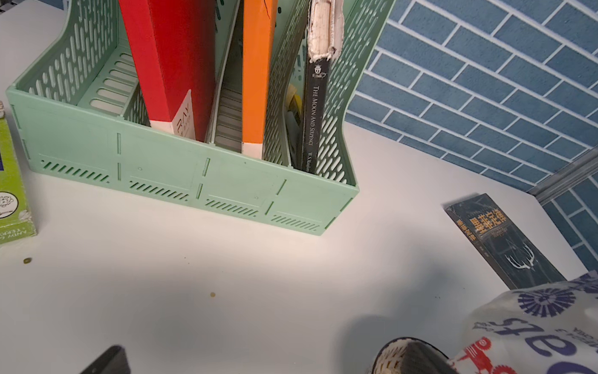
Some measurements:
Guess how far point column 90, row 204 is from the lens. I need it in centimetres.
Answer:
26.0 centimetres
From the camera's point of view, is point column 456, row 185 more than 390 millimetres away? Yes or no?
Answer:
yes
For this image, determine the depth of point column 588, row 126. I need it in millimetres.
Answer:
661 millimetres
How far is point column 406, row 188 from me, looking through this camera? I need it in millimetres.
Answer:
532 millimetres
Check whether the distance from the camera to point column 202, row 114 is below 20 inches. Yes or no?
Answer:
yes
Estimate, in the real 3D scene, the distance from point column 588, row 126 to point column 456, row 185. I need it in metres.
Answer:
0.293 metres
